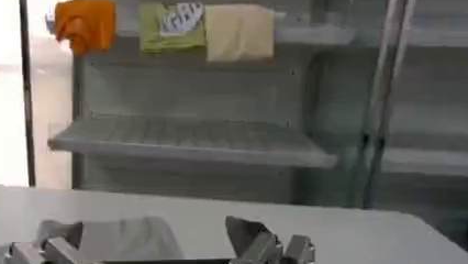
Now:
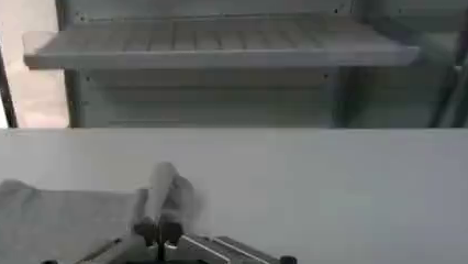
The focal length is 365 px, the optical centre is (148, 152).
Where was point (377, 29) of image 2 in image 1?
[313, 140]
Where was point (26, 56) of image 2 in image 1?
[49, 140]
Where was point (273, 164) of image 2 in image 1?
[205, 214]
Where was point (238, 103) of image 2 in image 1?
[212, 189]
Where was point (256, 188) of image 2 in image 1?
[194, 224]
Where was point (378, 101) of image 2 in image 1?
[322, 195]
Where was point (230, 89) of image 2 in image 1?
[205, 177]
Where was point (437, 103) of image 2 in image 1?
[350, 197]
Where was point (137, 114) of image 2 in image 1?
[129, 192]
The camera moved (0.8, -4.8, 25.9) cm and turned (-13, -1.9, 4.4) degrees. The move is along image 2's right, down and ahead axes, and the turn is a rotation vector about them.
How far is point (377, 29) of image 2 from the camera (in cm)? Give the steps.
In image 1: (313, 140)
Lens distortion: small
Without the rotation = (313, 140) rotated by (13, 1.9, -4.4) degrees = (330, 40)
Shift in x = 330 - 377 = -47 px
Pixels from centre = 330 - 148 = 182 px
Depth = (focal length * move right - pixels from centre * move ahead) / shift = (365 * 0.8 - 182 * 25.9) / (-47) = (292 - 4713.8) / (-47) = -4421.8 / (-47) = 94.1 cm
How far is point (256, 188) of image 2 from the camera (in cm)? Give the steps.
In image 1: (194, 224)
Lens distortion: small
Without the rotation = (194, 224) rotated by (13, 1.9, -4.4) degrees = (208, 136)
Shift in y = 136 - 188 = -52 px
Pixels from centre = 136 - 152 = -16 px
Depth = (focal length * move down - pixels from centre * move ahead) / shift = (365 * (-4.8) - (-16) * 25.9) / (-52) = (-1752 - (-414.4)) / (-52) = -1337.6 / (-52) = 25.7 cm
